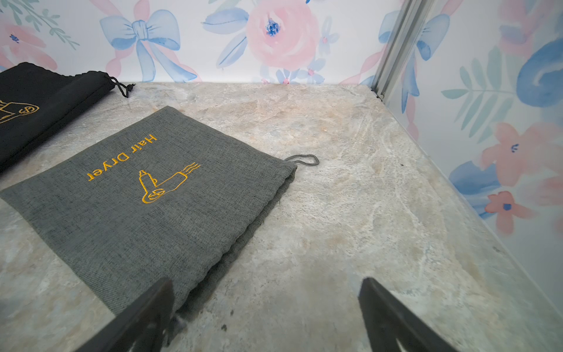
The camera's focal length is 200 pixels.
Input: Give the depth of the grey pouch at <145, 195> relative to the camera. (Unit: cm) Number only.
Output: 22.8
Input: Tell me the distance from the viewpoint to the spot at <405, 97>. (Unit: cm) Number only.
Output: 38.9
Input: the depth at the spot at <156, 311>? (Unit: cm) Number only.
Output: 8.1
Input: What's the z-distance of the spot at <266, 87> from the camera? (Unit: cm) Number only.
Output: 42.9
